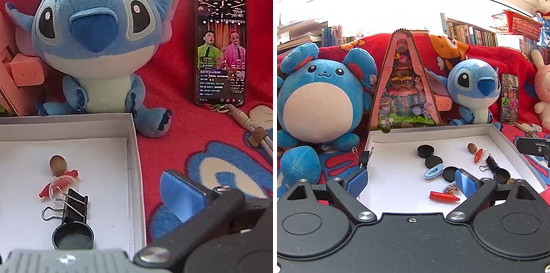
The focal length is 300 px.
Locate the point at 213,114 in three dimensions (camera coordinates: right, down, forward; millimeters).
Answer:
(103, -27, 387)

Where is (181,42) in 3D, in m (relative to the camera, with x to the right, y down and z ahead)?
(0.065, -0.125, 0.394)

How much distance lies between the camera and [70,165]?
0.308 metres

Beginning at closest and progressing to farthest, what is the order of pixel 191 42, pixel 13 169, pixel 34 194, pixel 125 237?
pixel 125 237 < pixel 34 194 < pixel 13 169 < pixel 191 42

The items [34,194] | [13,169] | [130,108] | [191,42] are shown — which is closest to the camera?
[34,194]

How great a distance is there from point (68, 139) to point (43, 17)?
0.462 feet

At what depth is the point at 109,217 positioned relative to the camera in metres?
0.256

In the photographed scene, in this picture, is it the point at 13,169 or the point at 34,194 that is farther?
the point at 13,169

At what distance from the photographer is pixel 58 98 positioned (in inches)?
13.97

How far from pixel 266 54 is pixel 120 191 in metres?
0.293

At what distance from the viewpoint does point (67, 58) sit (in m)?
0.294

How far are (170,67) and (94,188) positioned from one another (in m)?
0.207

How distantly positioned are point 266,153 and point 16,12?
0.350m

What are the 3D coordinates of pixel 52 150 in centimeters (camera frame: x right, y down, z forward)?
(-9.4, 1.6, 32.6)

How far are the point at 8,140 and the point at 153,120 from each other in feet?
0.566

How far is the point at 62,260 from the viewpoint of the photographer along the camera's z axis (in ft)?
0.187

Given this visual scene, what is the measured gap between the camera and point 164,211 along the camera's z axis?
264 millimetres

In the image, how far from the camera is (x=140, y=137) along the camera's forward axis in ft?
1.149

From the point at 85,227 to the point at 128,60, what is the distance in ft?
0.567

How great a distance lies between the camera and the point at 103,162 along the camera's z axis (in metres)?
0.311

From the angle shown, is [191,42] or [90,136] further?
[191,42]

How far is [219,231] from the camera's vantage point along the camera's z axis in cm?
7.8
